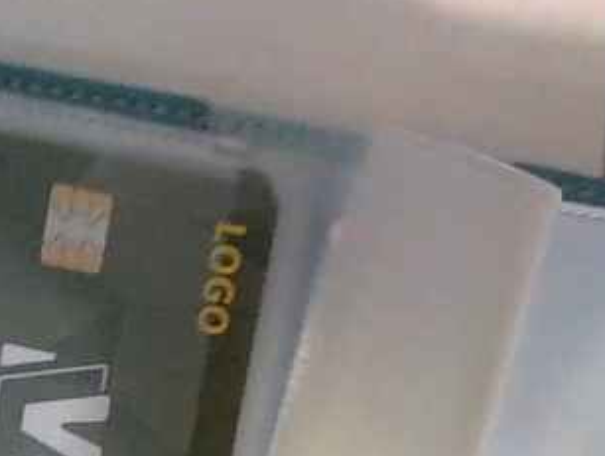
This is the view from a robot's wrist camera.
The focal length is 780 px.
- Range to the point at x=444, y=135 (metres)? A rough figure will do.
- around 0.11 m
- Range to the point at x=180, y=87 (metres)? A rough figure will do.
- around 0.12 m
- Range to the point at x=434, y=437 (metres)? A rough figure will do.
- around 0.10 m
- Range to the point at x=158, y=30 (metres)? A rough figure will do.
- around 0.12 m
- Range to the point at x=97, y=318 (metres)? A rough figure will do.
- around 0.11 m
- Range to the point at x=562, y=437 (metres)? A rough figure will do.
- around 0.11 m
